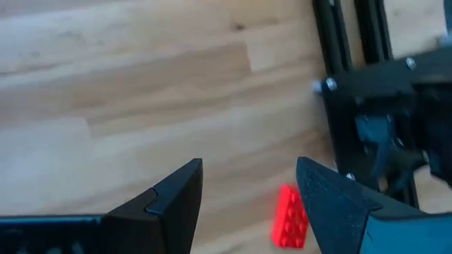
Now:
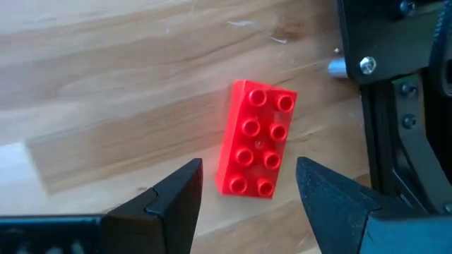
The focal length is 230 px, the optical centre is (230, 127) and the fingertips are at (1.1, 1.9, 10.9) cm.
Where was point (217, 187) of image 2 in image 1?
[273, 243]
